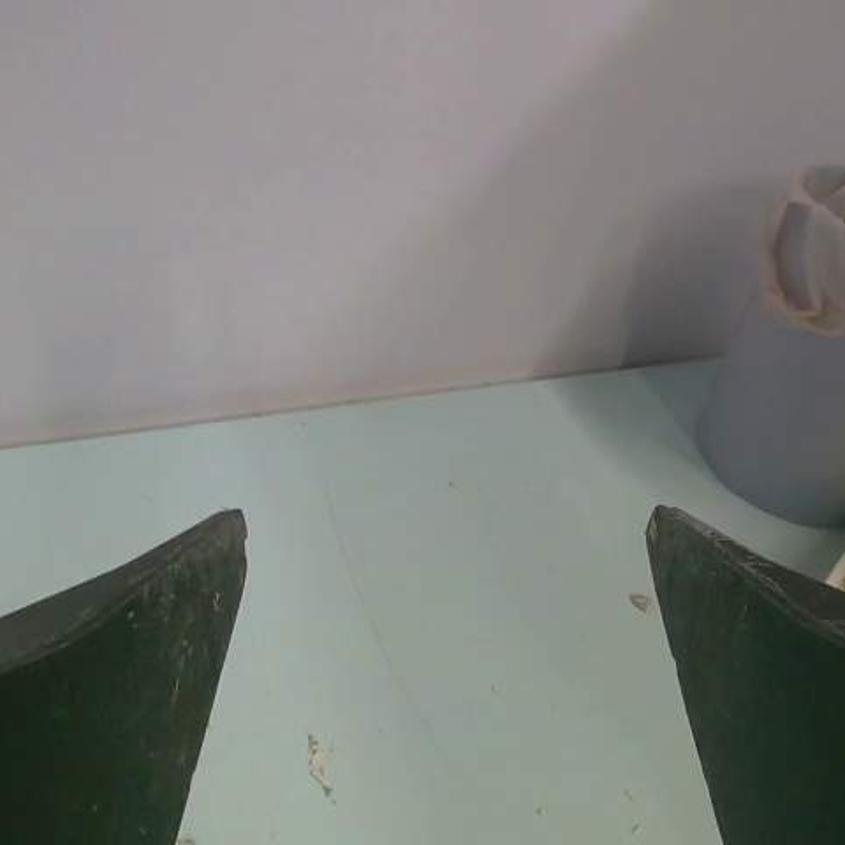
Looking at this frame, should the TCP go left to align with the stray crumb at pixel (317, 773)? Reply YES or NO. Answer: YES.
Advance the TCP 1.2 centimetres along its approach direction: would it remain short of the stray crumb at pixel (317, 773)? Reply YES or NO. Answer: YES.
